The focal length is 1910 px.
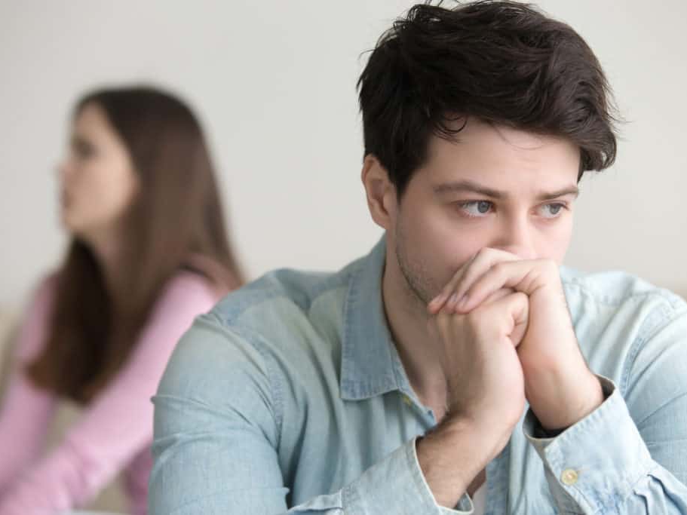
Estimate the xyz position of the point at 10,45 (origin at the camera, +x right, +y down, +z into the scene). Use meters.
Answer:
(-1.03, -0.66, 5.91)

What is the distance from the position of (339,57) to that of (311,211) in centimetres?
42

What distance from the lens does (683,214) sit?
15.0 ft

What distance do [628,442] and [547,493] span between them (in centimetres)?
35

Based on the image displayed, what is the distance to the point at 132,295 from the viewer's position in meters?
4.29

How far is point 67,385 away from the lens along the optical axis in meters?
4.41

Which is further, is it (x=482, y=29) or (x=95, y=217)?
(x=95, y=217)

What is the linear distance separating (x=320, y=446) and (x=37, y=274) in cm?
372

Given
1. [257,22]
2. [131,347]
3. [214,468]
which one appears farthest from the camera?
[257,22]

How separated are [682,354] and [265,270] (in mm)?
2994

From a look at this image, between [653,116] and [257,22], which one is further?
[257,22]

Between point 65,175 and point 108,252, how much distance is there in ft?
0.72

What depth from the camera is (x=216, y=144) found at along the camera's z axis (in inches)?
210

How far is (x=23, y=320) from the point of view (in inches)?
184

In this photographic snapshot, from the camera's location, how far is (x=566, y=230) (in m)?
2.32

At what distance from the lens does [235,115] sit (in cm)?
532

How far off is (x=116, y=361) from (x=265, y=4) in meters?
1.39

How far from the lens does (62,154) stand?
5860mm

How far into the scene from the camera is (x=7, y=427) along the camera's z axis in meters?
4.32

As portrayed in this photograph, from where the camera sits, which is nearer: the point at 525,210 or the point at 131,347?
the point at 525,210

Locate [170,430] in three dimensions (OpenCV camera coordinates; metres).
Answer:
(-0.21, 0.21, 2.28)

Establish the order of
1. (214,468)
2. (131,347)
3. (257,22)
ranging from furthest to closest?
1. (257,22)
2. (131,347)
3. (214,468)

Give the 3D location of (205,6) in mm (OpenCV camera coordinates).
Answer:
(-390, -710, 5397)
